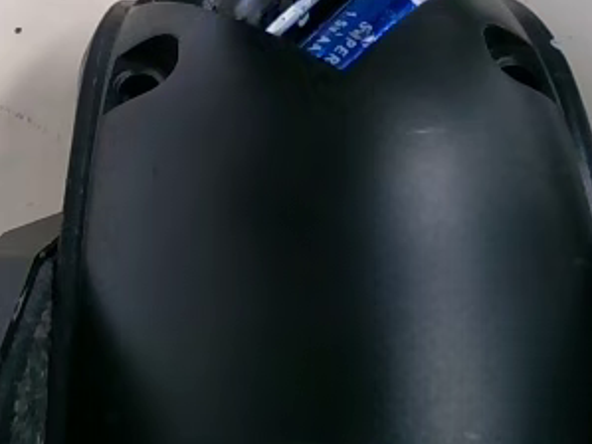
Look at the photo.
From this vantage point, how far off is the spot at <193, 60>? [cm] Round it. Roughly 8 centimetres from the viewpoint.
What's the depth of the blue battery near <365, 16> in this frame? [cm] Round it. I'd estimate 9 centimetres.
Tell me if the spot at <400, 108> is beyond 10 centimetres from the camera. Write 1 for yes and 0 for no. 0
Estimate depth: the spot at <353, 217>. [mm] I'd estimate 79 millimetres.
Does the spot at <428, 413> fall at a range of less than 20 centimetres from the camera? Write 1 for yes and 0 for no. 1
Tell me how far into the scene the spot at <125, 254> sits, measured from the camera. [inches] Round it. About 3 inches.
